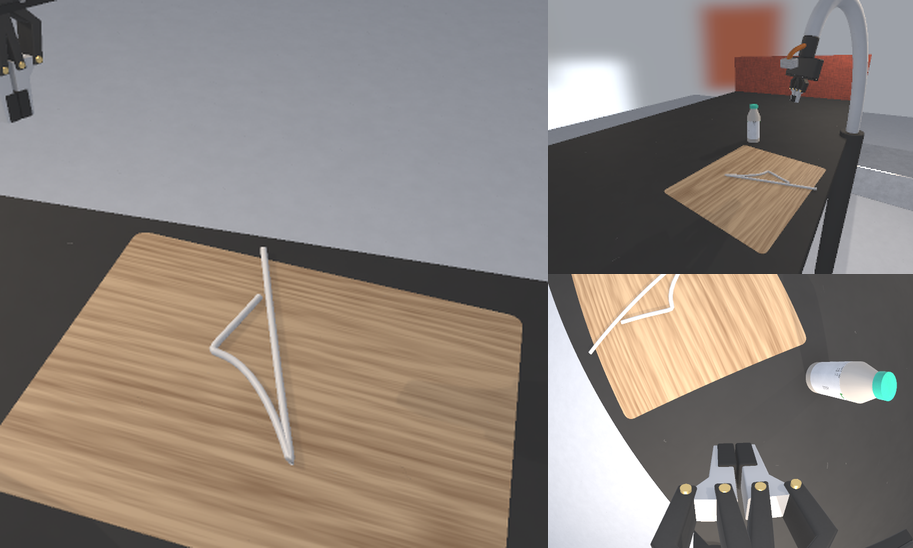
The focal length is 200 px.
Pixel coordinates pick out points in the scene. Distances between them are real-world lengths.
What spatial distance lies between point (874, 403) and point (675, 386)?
37.4 centimetres

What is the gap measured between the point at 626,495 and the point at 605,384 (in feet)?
4.107

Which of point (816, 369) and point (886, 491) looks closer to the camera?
point (816, 369)

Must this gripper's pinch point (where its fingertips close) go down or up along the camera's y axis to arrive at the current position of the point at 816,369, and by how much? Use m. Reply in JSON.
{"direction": "up", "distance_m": 0.086}

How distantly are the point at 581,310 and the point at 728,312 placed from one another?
0.777 feet

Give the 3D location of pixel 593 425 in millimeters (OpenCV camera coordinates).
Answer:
(-862, 94, 1077)

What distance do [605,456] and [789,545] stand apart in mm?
1210

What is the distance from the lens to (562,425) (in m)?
1.039

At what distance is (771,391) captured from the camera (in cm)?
30.2

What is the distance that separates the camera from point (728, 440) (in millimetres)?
308

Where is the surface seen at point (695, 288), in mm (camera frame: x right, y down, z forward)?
(-47, -179, 256)

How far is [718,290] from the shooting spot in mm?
261

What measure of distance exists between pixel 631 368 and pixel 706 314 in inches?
5.27

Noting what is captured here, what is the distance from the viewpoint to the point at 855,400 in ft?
0.686

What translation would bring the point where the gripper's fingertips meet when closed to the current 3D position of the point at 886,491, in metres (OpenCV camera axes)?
(0.421, 0.184, 0.289)

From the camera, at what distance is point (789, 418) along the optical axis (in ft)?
1.035

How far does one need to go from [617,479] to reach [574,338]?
3.964 ft

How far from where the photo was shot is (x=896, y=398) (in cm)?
34.7

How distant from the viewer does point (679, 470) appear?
308 mm

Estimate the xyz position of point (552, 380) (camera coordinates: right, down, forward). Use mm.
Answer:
(-1180, -209, 970)

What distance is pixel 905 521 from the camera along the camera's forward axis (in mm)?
473
